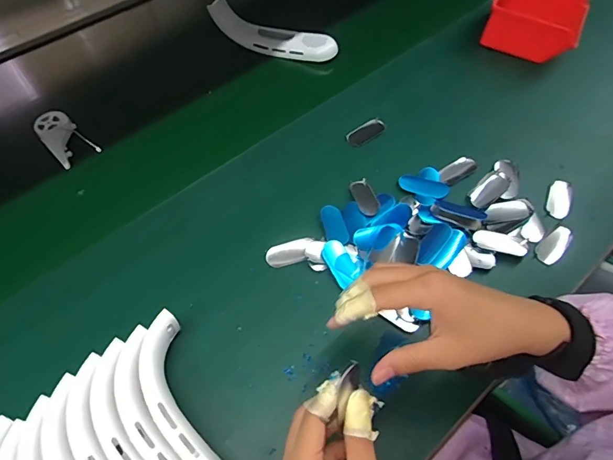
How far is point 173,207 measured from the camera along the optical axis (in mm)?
473

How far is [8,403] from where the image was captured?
354 millimetres

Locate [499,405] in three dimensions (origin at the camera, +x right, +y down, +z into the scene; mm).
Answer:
(255, 232, 555)

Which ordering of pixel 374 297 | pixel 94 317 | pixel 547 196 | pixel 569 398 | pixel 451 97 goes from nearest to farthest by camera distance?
pixel 374 297
pixel 569 398
pixel 94 317
pixel 547 196
pixel 451 97

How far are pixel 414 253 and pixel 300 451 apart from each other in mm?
264

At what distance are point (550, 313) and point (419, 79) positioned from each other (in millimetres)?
383

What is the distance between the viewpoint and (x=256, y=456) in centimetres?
37.0

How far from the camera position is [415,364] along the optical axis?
292mm

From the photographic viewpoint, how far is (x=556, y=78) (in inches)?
24.26

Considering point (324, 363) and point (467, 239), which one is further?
point (467, 239)

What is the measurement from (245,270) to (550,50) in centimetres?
52.9

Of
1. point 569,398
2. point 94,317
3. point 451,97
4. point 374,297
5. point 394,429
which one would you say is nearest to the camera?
point 374,297

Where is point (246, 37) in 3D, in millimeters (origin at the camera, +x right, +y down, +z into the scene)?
(-93, -299, 653)

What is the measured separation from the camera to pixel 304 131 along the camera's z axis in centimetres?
55.0

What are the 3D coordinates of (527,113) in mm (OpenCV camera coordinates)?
(301, -158, 574)

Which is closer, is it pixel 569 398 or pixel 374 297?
pixel 374 297

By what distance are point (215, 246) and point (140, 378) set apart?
15.4cm

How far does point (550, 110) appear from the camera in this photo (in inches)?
22.75

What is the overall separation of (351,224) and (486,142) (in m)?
0.225

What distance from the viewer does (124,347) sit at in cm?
37.8

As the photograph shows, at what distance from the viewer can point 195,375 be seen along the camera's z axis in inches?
15.68

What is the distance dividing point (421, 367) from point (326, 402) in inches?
2.77

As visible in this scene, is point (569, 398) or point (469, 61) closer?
point (569, 398)
